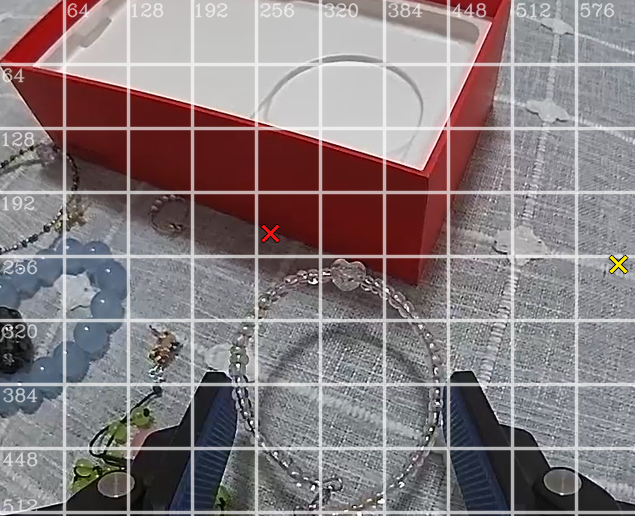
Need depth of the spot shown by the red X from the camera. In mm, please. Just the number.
179

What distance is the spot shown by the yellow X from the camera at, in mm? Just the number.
154

